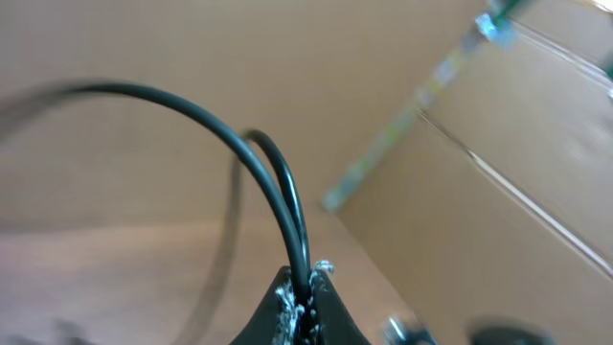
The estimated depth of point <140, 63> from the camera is sixteen inches.
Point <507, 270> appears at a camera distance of thirty-one inches.
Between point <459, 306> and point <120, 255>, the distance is thirty-three inches.
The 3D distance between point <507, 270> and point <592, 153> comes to thirteen inches.
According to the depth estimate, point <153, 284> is twenty-one inches from the camera.
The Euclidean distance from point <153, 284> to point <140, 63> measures fourteen inches.
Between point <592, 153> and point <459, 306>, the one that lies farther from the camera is point <459, 306>.
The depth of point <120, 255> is twenty-one inches.
